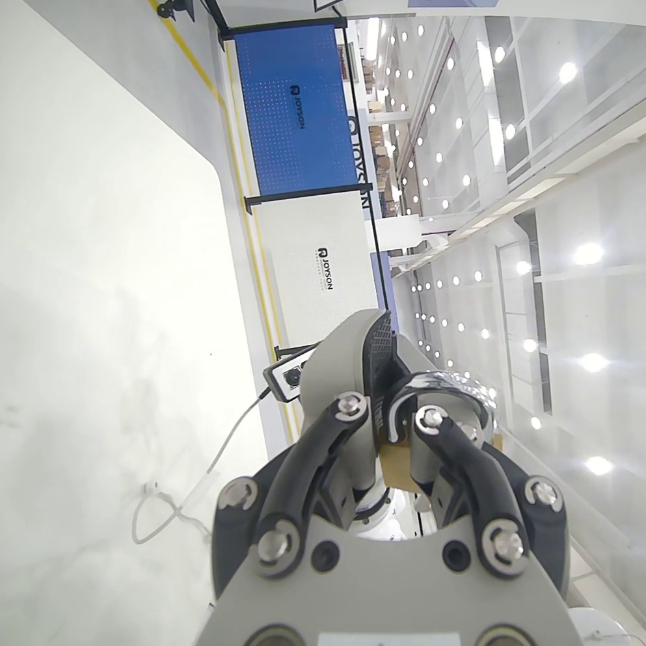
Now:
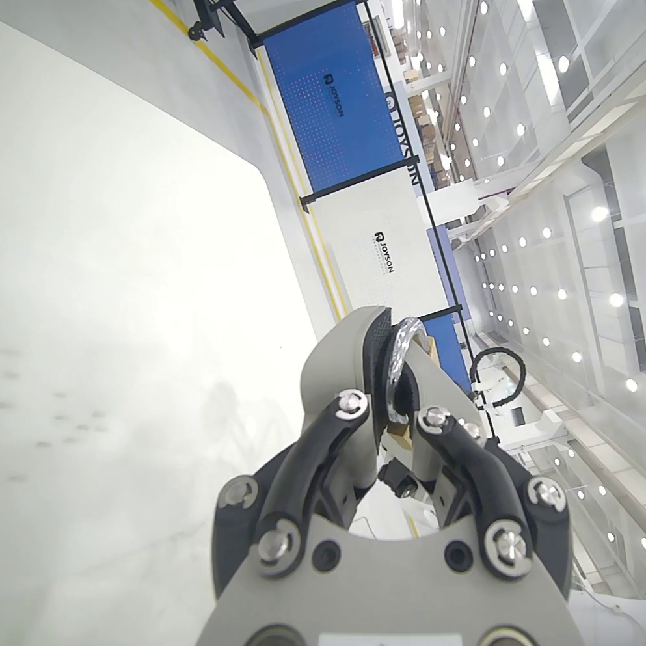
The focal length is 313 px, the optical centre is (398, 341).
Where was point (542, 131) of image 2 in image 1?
[485, 186]
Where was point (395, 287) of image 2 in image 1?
[331, 305]
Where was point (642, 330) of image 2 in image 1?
[548, 374]
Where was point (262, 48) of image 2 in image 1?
[232, 42]
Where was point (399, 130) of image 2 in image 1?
[356, 154]
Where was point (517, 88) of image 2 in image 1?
[468, 143]
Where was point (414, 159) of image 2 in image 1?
[368, 185]
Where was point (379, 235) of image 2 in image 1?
[323, 251]
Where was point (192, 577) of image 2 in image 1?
[90, 592]
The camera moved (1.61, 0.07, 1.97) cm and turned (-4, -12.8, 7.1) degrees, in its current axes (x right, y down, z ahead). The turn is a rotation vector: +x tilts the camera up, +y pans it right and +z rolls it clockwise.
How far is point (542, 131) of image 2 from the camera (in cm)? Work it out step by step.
In image 1: (485, 186)
Lens distortion: too large to triangulate
Estimated depth ≈ 711.4 cm
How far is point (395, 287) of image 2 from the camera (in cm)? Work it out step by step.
In image 1: (331, 305)
Lens distortion: small
Corrected for the turn = (331, 305) rotated by (4, 12.8, -7.1) degrees = (396, 288)
Disparity in x = 396 - 395 = 1 px, too small to triangulate
Estimated depth ≈ 310.8 cm
